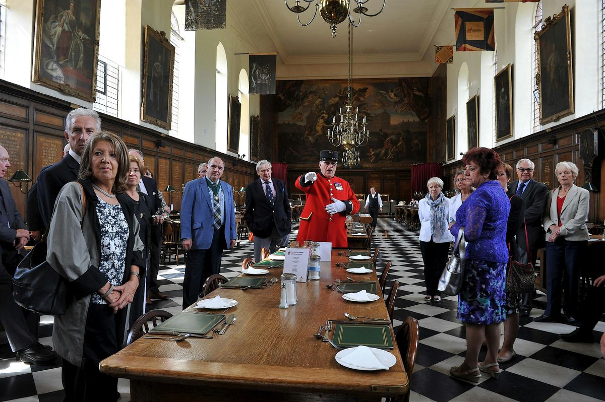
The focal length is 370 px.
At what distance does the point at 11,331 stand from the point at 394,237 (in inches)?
431

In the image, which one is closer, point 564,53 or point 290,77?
point 564,53

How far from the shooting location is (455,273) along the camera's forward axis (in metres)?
2.53

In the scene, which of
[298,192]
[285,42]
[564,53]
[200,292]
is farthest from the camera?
[298,192]

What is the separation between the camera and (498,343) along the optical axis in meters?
2.71

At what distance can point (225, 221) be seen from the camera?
13.1 feet

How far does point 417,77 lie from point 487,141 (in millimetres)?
10597

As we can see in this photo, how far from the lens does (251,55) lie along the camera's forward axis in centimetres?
1359

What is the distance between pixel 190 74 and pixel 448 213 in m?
10.3

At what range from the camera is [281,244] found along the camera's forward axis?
197 inches

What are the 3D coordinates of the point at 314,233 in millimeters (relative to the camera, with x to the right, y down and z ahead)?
(122, 334, 3812)

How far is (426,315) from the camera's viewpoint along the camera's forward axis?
4262 mm

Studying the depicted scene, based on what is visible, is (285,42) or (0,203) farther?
(285,42)

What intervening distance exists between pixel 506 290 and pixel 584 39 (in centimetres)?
739

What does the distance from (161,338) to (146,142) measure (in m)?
9.21

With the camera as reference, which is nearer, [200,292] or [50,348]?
[50,348]

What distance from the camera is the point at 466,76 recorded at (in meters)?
16.3

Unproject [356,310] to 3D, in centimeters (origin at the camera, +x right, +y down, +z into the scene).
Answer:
(28, 56, 191)

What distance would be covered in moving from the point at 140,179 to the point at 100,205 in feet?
6.12

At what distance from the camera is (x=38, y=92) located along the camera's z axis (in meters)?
6.22

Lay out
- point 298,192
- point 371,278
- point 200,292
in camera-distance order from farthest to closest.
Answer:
point 298,192 > point 200,292 > point 371,278

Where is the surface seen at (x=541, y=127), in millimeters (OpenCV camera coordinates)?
(6091, -1880, 9438)

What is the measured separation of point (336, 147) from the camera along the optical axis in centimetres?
2347
